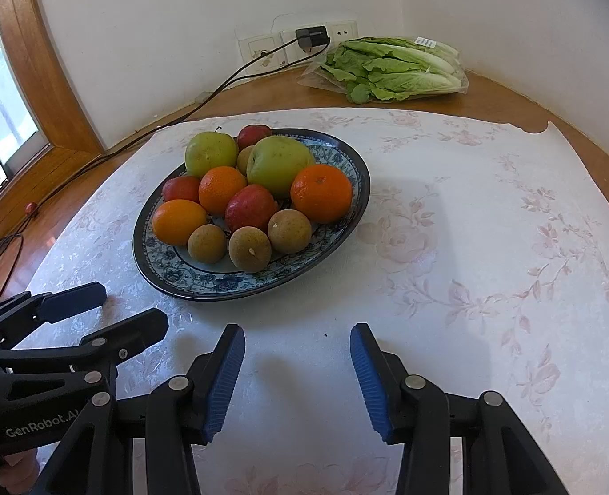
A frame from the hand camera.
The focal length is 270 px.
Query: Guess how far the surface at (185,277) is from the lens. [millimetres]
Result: Around 157 mm.
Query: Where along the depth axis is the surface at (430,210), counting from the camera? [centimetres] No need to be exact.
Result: Around 17 cm.
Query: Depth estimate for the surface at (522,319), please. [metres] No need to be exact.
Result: Around 0.11 m.
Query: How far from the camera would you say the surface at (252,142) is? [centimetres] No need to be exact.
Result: Around 21 cm.
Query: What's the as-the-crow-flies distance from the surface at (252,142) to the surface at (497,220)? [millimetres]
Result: Around 194 mm.
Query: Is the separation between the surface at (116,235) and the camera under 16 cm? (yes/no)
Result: No.
